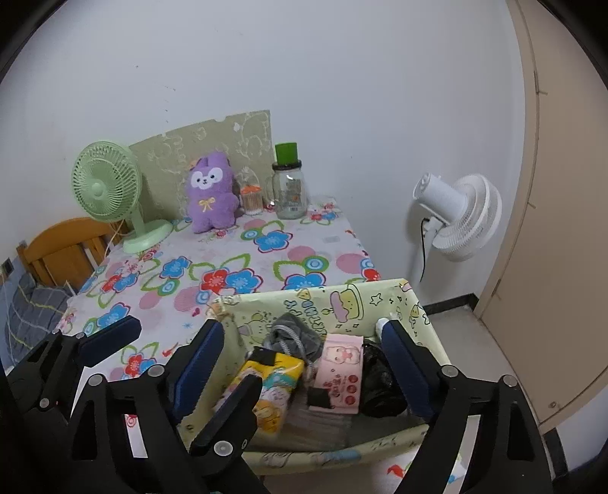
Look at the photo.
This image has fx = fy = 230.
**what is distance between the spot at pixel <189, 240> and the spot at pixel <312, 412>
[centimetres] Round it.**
Approx. 51 cm

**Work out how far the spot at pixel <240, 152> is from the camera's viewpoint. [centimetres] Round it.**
Approx. 60 cm

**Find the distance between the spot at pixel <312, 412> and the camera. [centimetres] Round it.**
Approx. 16 cm

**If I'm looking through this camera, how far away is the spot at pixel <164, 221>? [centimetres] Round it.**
Approx. 62 cm

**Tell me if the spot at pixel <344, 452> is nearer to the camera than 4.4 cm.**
No

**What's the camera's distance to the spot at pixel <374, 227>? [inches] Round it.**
Approx. 31 in

